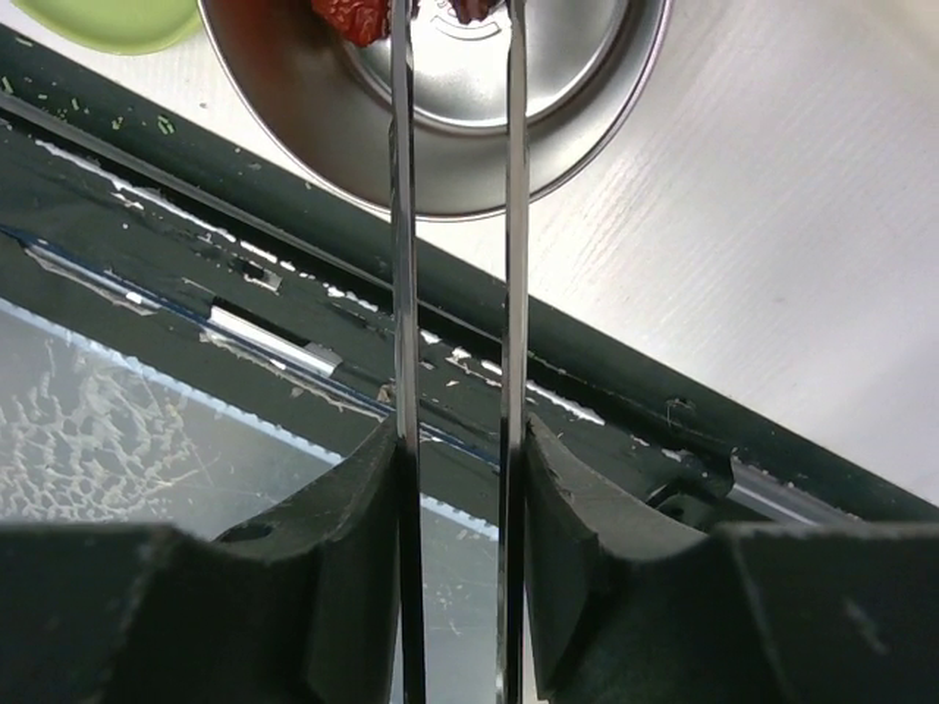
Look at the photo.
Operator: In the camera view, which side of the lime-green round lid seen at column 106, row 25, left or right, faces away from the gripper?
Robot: Left.
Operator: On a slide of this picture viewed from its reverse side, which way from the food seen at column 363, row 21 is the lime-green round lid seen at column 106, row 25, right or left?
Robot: Right.
